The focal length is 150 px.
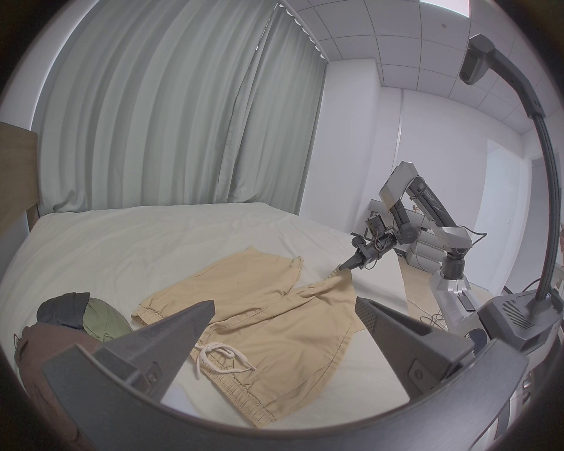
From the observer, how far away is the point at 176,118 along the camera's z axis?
787 millimetres

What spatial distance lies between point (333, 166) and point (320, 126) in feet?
2.190

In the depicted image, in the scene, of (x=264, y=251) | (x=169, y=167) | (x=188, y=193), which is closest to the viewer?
(x=264, y=251)

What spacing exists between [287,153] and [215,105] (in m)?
1.057

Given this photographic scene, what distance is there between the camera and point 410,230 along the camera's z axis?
0.371 metres

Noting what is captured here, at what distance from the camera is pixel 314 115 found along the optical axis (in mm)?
1922

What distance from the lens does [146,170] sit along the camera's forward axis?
77.6cm

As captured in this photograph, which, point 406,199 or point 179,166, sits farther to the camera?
point 406,199

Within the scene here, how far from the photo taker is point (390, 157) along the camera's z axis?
203.5 cm

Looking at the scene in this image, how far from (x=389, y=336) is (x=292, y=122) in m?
2.087

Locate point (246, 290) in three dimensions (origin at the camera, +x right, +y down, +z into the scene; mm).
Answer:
(-91, 164, 364)

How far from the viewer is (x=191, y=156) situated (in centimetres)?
99.5

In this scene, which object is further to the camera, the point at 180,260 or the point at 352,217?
the point at 352,217

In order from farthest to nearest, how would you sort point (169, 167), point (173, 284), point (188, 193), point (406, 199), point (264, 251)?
point (406, 199) → point (188, 193) → point (169, 167) → point (264, 251) → point (173, 284)

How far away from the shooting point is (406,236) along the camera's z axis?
37.9 centimetres

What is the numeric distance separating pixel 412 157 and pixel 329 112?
1519 mm

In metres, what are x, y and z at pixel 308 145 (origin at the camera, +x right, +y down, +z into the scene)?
(0.398, -1.192, 2.076)

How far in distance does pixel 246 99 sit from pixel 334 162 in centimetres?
146.8

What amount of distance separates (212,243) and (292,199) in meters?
1.759

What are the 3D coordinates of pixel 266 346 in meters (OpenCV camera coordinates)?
(-0.028, 0.224, 0.236)

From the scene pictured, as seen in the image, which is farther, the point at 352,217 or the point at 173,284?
the point at 352,217

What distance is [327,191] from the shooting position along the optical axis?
218.6 cm

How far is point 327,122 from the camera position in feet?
6.471
